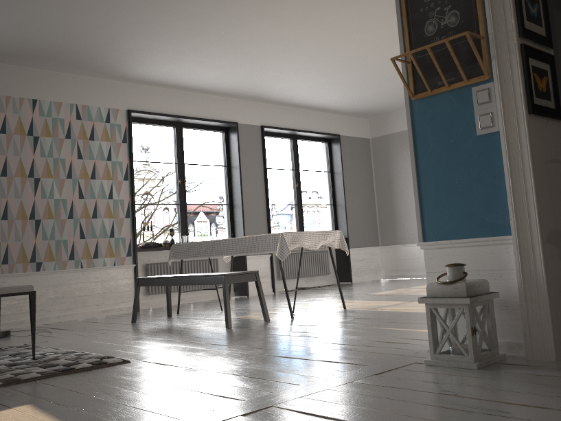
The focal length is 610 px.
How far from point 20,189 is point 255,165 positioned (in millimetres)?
3541

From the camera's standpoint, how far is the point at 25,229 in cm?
702

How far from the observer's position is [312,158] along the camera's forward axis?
54724mm

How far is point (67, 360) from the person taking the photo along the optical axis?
3.93 m

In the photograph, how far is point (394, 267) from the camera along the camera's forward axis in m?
11.0

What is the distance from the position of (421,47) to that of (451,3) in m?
0.32

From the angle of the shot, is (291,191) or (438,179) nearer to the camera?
(438,179)

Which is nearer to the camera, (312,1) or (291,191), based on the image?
(312,1)

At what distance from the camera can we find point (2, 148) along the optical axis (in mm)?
6933

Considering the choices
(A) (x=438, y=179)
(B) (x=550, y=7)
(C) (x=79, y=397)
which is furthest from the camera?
(B) (x=550, y=7)

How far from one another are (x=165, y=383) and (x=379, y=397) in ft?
3.75

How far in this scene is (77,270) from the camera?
736cm

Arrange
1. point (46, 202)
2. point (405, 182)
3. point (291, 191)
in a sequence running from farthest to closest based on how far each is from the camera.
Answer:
point (291, 191) → point (405, 182) → point (46, 202)

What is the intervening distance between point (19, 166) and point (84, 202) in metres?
0.87

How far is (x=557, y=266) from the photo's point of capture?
2.96 meters

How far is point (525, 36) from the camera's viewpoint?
9.74 ft

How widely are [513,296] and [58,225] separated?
5.71 metres

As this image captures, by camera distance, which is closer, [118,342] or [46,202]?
[118,342]

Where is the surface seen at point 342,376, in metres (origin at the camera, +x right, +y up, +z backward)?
(0.29, -0.77, -2.87)

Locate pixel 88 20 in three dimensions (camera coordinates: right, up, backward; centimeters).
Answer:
(-188, 186, -592)

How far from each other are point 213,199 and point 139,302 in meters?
39.0

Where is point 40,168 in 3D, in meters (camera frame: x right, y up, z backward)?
(-2.82, 0.49, -7.19)

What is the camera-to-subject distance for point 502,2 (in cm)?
299
